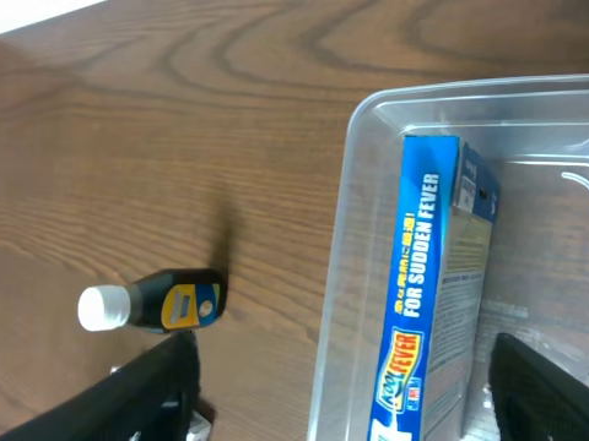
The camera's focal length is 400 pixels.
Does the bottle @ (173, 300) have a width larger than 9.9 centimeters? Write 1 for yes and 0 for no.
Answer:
0
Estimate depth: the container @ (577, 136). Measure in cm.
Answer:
Roughly 19.2 centimeters from the viewpoint.
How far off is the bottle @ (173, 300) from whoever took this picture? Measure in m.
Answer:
Roughly 0.307 meters.
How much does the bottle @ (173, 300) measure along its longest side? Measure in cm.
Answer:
around 11.1 centimeters
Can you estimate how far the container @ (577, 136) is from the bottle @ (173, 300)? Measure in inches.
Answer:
Around 11.4 inches, point to point.
